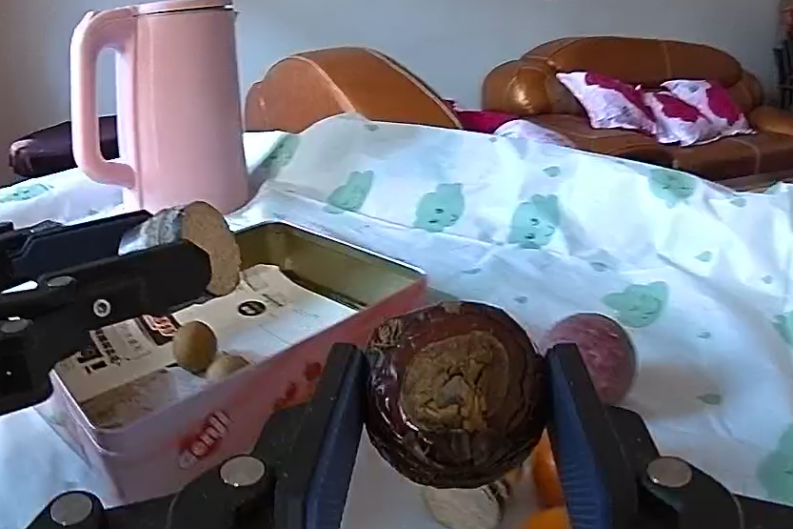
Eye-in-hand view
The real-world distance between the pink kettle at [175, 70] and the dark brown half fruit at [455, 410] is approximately 49.9 cm.
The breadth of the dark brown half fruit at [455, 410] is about 3.4 cm.
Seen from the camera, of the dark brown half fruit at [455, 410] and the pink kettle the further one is the pink kettle.
